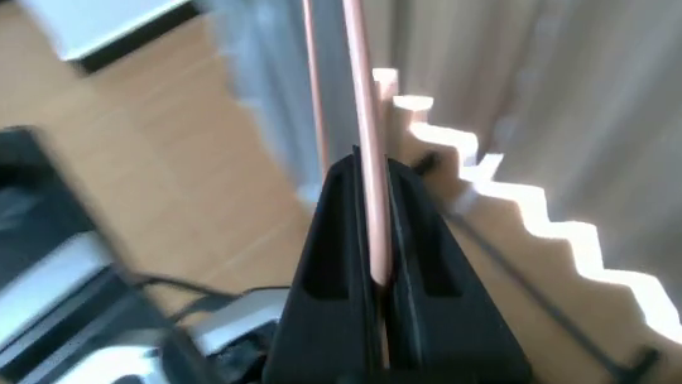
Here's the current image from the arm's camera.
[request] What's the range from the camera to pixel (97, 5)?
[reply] That's 57.8 in.
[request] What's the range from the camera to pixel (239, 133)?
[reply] That's 52.9 in.
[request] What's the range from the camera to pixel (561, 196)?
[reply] That's 41.3 in.
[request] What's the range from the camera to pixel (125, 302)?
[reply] That's 15.8 in.
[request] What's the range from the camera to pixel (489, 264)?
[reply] That's 42.2 in.
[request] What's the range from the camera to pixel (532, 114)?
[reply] That's 36.8 in.
